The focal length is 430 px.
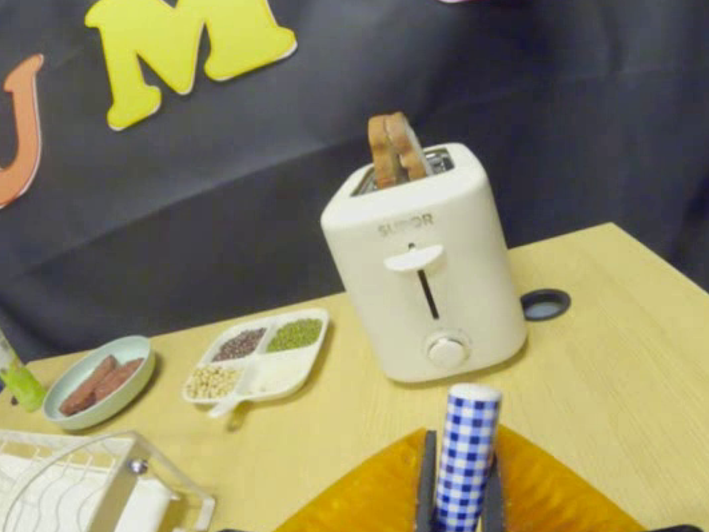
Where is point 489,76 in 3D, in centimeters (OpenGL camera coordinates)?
(17.4, 30.6, -52.8)

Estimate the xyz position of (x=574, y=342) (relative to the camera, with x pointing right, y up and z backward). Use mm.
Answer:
(176, -74, -313)

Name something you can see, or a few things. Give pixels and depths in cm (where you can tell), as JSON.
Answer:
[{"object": "cream toaster", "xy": [423, 265], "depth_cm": 27.3}, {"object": "spoon", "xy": [463, 473], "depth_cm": 9.7}, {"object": "tube", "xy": [2, 354]}, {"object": "white divided tray", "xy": [257, 356], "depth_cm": 45.2}, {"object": "white dish rack", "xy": [48, 513]}, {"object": "small green dish", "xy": [98, 384]}]

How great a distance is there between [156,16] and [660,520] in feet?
2.92

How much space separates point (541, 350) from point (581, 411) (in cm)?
8.2

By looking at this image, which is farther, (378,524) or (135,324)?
(135,324)

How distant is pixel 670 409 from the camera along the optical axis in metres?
0.21

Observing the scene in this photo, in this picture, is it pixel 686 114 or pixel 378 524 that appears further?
pixel 686 114

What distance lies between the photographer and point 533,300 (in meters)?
0.38

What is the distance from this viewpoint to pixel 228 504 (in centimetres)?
26.7

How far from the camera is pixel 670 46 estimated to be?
439 millimetres

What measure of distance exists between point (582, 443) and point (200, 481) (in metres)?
0.29

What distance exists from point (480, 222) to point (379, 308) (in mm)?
99

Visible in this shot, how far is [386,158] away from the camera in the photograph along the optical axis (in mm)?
344

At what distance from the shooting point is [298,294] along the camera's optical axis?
68.3 cm

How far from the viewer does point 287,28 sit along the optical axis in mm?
535

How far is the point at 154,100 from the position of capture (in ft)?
1.94

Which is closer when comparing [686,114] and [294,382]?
[294,382]
